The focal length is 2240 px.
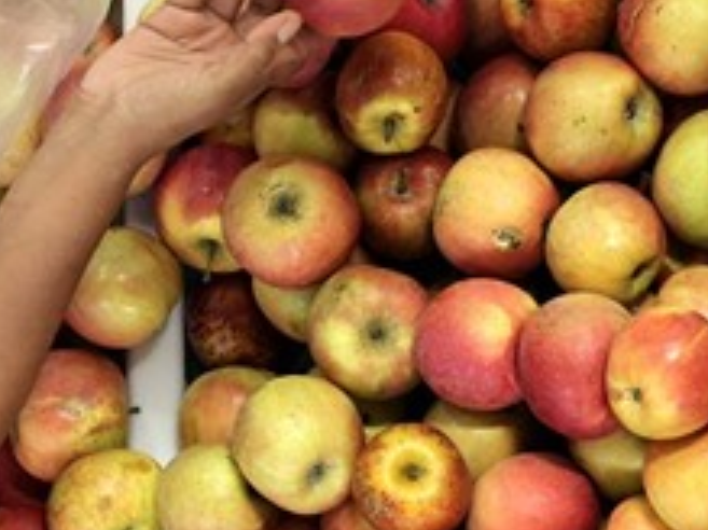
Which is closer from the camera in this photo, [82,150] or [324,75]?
[82,150]

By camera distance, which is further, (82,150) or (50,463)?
(50,463)

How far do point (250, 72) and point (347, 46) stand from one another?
0.66 ft

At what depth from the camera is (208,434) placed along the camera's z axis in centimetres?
187

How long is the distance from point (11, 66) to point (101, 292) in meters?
0.21

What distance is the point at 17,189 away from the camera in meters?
1.56

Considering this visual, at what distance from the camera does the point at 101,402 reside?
189cm

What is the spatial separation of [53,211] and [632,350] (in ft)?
1.46

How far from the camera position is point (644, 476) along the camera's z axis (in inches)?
69.5

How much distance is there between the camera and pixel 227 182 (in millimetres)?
1873

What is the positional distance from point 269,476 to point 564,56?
417 mm

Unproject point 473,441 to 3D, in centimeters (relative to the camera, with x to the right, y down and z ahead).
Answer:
(10, 14, 184)

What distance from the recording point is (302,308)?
6.17ft

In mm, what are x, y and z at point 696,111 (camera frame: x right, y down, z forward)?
(279, -126, 1858)

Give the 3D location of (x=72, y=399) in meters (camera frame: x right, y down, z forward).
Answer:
(-0.24, 0.11, 1.89)

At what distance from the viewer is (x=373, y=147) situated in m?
1.85

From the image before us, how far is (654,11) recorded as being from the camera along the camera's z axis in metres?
1.78

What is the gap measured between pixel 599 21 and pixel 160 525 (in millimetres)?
555

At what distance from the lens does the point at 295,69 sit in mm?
1758
